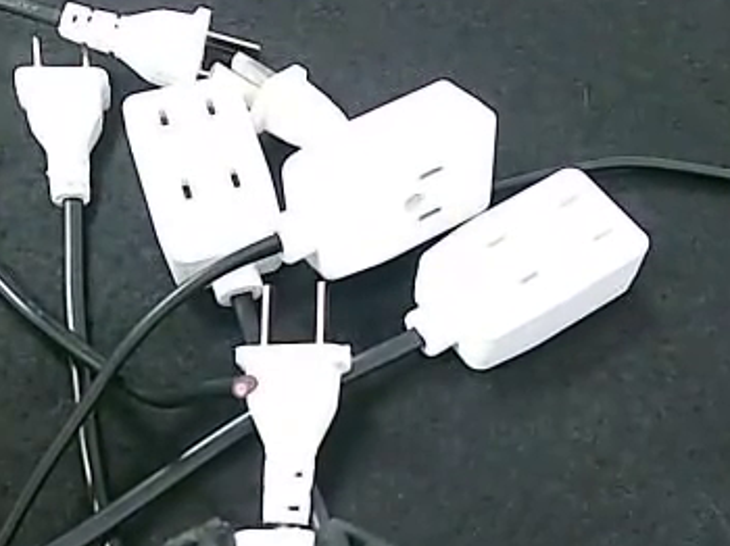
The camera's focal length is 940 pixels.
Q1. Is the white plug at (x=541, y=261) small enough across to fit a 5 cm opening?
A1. yes

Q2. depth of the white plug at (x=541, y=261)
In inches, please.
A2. 8.4

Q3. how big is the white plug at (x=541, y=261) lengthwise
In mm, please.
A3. 54

